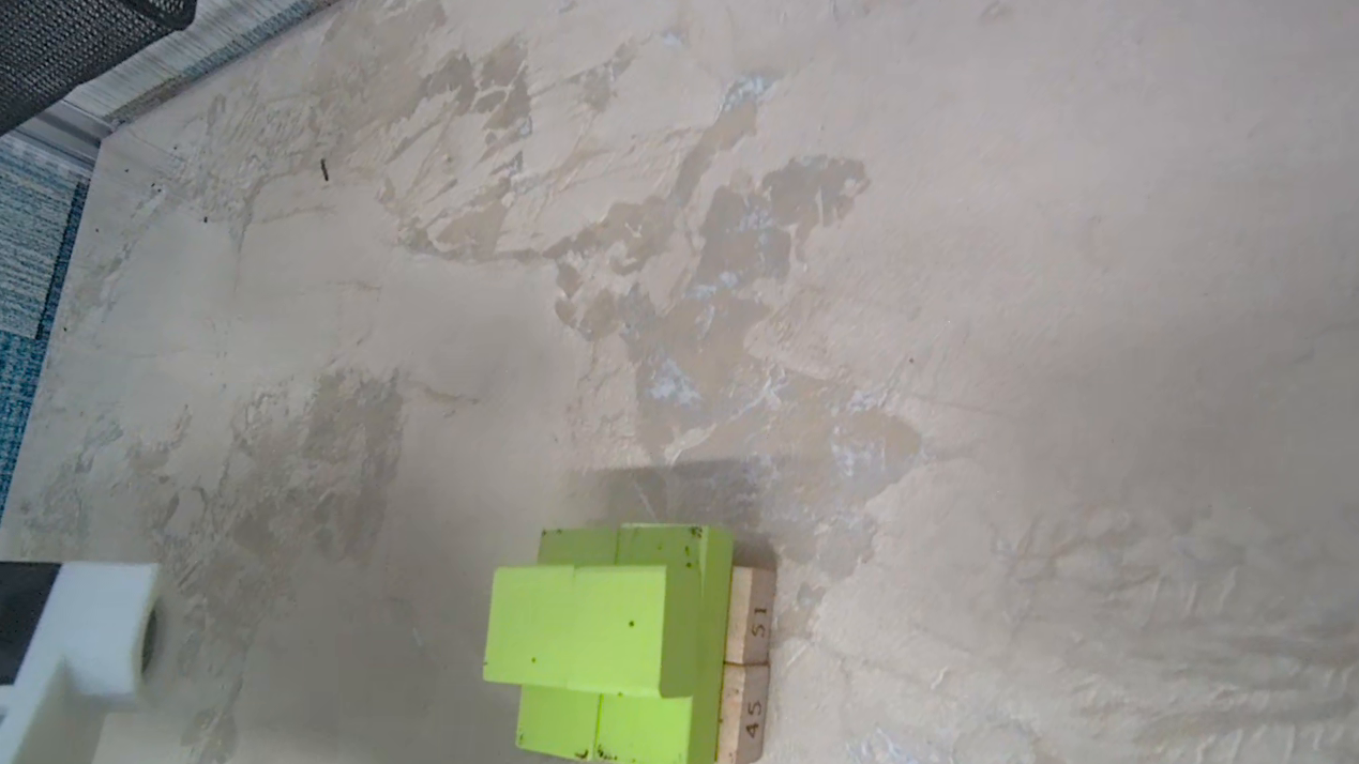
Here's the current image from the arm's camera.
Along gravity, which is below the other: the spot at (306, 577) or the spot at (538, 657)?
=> The spot at (306, 577)
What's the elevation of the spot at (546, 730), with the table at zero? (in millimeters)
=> 31 mm
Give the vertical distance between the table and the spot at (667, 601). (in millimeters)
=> 44 mm
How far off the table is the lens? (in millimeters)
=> 191 mm
